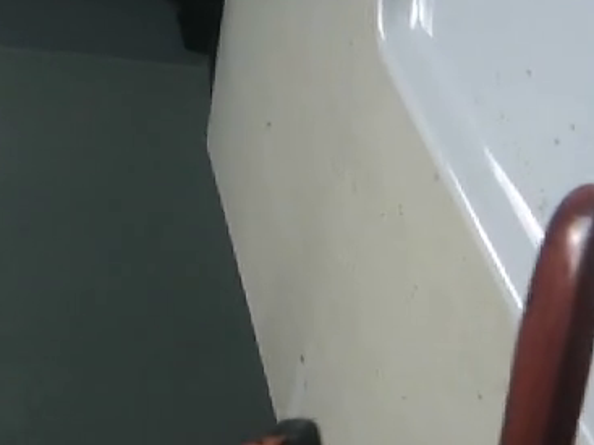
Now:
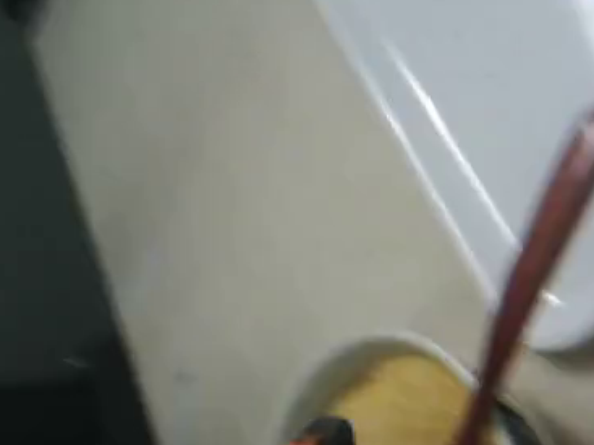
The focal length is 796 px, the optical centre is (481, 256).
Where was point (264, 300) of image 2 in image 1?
[378, 441]
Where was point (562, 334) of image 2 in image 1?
out of view
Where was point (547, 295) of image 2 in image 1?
out of view
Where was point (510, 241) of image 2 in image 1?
out of view
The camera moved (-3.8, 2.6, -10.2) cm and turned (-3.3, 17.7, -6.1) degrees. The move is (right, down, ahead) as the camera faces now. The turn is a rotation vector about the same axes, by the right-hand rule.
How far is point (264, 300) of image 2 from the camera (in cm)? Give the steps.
In image 1: (378, 441)
Lens distortion: small
With the camera's turn undone = (378, 441) rotated by (3.3, -17.7, 6.1) degrees = (93, 382)
Parallax in x = 93 - 264 = -171 px
Pixels from centre = 93 - 481 = -388 px
Depth = (focal length * move right - pixels from centre * move ahead) / parallax = (796 * (-3.8) - (-388) * (-10.2)) / (-171) = (-3024.8 - 3957.6) / (-171) = -6982.4 / (-171) = 40.8 cm
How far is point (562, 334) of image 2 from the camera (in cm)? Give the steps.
In image 1: out of view, so can't triangulate
Estimated depth ≈ 25.8 cm
